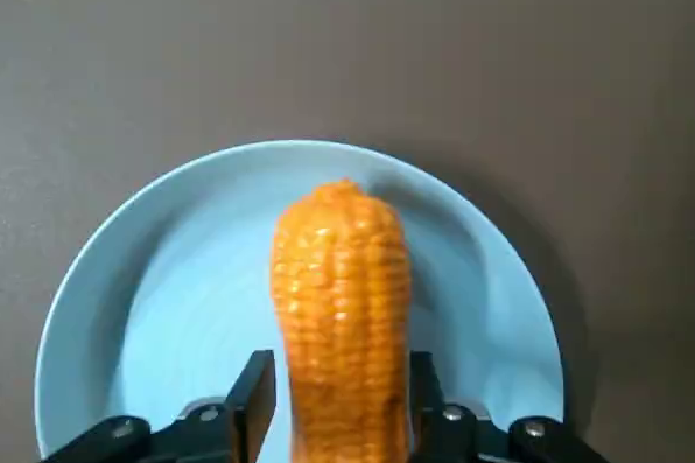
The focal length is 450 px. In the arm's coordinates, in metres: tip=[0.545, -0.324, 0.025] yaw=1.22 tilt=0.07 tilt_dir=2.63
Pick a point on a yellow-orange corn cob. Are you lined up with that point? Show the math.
Yellow-orange corn cob: pixel (339, 255)
Where the gripper would land: (344, 370)
Error right in the image: about 0.000 m
Error up in the image: about 0.044 m
Image right, in the arm's axes = (cos(yaw), sin(yaw)) = (cos(1.22), sin(1.22)) = (0.344, 0.939)
Image up, in the arm's axes = (-sin(yaw), cos(yaw)) = (-0.939, 0.344)
Move = error right * image right + error up * image up = 0.000 * (0.344, 0.939) + 0.044 * (-0.939, 0.344) = (-0.041, 0.015) m
Goal = tip + move = (0.545, -0.324) + (-0.041, 0.015) = (0.504, -0.309) m
Length of the move = sqrt((-0.041)^2 + 0.015^2) = 0.044 m
Lined up (within 0.02 m)? 0.044 >= 0.02, so no
